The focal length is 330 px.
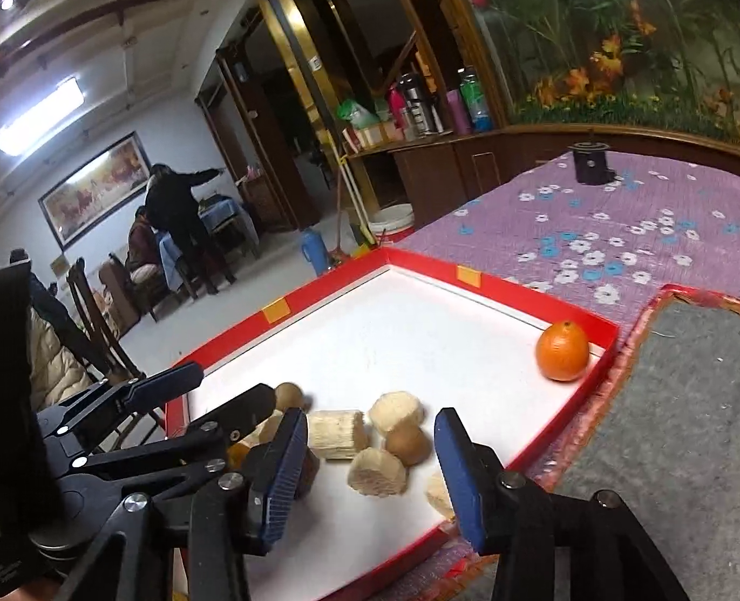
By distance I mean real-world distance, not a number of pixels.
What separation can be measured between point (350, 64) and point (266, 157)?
6.245ft

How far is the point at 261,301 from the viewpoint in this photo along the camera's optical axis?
248.9 centimetres

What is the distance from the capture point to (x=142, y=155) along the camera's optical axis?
374.6cm

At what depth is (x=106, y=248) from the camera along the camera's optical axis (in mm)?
3612

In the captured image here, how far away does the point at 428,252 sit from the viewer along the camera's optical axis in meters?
0.375

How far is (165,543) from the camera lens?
5.4 centimetres

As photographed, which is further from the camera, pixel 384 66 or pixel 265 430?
pixel 384 66

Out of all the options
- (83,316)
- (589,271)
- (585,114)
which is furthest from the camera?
(83,316)

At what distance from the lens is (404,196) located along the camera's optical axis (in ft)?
7.514

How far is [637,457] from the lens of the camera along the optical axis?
0.108m

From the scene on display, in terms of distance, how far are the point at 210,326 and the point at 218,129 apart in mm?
3449

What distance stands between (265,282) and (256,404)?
2807 millimetres

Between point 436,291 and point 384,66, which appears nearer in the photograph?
point 436,291

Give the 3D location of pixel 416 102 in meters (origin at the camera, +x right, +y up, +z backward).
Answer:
(0.265, 1.127, -1.633)

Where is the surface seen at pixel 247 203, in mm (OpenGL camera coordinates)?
(-1704, 1391, -4324)

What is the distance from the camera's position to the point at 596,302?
21.6cm

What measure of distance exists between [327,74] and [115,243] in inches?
153.40

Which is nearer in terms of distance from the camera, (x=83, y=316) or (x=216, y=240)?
(x=83, y=316)

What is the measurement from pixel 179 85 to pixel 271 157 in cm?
244.3

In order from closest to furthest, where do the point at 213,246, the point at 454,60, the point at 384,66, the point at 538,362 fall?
the point at 538,362, the point at 454,60, the point at 384,66, the point at 213,246

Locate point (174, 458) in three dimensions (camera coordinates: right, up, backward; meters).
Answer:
(-0.074, -0.057, -0.098)

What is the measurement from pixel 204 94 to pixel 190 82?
37.0 centimetres

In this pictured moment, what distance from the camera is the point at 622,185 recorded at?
1.244 feet
